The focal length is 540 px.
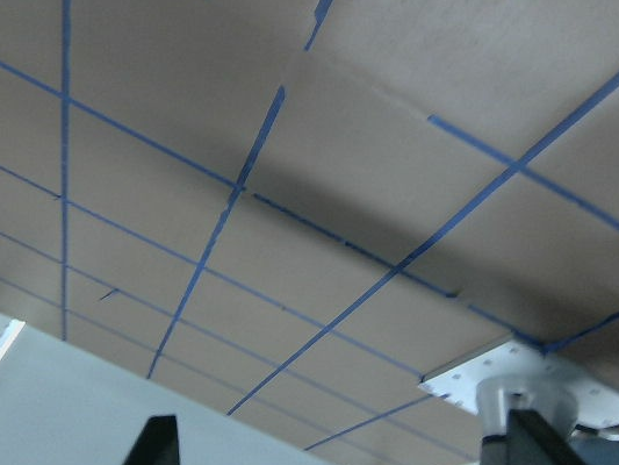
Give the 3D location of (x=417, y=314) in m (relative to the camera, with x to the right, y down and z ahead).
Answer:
(0.160, 0.121, 0.803)

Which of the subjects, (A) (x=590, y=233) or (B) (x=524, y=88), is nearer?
(B) (x=524, y=88)

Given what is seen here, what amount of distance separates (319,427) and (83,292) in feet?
2.09

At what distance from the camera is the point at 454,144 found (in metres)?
0.54

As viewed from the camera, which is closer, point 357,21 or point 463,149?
point 357,21

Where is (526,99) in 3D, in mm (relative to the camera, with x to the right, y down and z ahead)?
(192, -118, 482)

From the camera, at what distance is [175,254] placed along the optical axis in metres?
0.88

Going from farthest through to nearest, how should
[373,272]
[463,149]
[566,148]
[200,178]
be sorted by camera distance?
[373,272] → [200,178] → [463,149] → [566,148]

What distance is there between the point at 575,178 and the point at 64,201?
73.1cm

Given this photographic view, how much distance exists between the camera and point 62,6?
55.5 cm

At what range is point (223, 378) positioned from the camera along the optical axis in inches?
49.65

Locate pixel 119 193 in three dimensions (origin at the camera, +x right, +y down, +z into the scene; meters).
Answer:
(-0.281, -0.058, 0.793)

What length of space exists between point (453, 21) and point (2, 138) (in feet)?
2.14

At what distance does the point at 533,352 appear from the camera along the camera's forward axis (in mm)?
775

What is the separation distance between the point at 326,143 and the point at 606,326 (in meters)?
0.43

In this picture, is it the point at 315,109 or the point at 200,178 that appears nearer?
the point at 315,109

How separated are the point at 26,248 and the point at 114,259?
21.4 cm

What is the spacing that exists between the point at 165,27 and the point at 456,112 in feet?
0.98

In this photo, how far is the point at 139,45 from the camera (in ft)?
1.86

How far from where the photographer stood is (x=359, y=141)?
0.58 m

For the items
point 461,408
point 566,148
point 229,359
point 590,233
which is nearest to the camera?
point 566,148

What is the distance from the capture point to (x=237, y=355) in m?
1.13

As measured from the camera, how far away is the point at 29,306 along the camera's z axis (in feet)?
4.23
